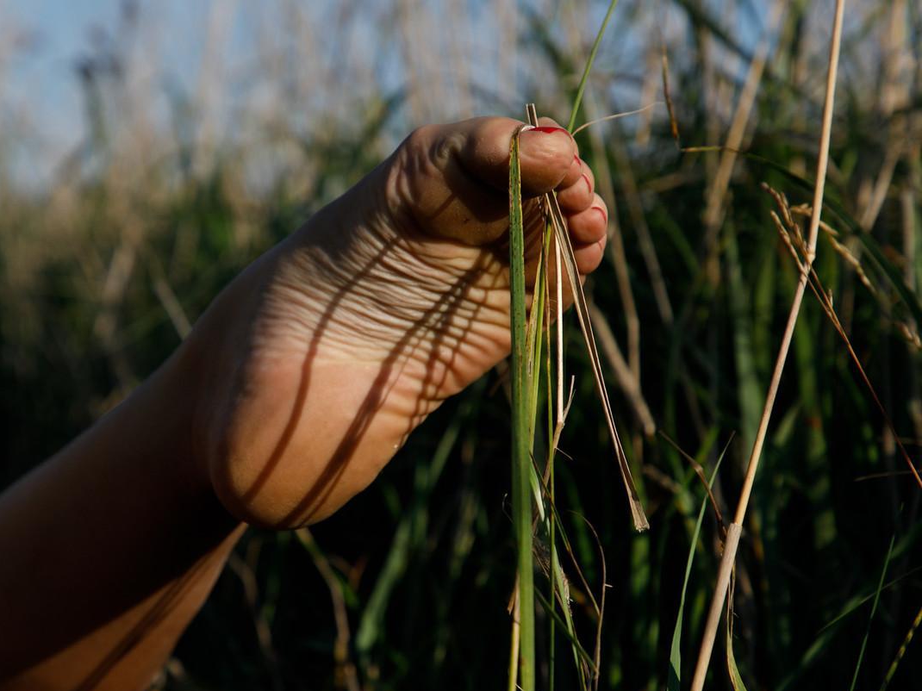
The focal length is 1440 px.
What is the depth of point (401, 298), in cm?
66.6
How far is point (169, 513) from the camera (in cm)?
73.0
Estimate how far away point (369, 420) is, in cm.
67.4
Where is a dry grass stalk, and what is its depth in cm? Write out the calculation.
Pixel: (590, 343)
Edges: (527, 108), (639, 529)
Size in the image = sqrt((639 - 527)^2 + (529 - 108)^2) = 436 px
True size: about 18.0 cm
Depth = focal length * true size / size in the image = 1440 * 18.0 / 436 = 59.4 cm
